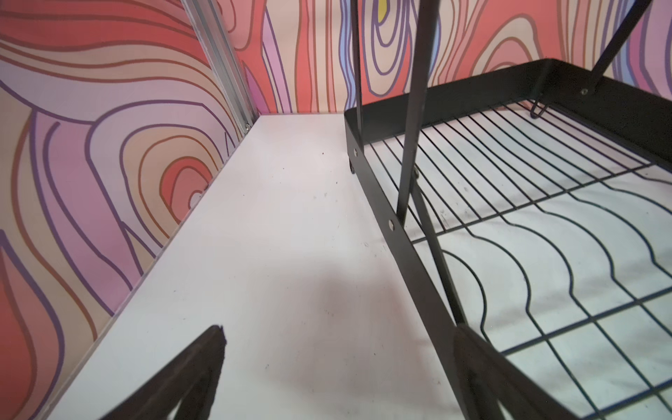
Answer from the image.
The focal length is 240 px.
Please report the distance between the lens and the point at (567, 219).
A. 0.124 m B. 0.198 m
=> B. 0.198 m
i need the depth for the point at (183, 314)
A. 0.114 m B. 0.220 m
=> B. 0.220 m
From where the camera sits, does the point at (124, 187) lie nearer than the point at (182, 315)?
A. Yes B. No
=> B. No
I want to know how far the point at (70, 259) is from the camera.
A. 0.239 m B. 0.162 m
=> A. 0.239 m
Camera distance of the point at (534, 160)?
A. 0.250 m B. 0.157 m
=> A. 0.250 m
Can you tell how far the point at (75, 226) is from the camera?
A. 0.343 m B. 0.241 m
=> B. 0.241 m
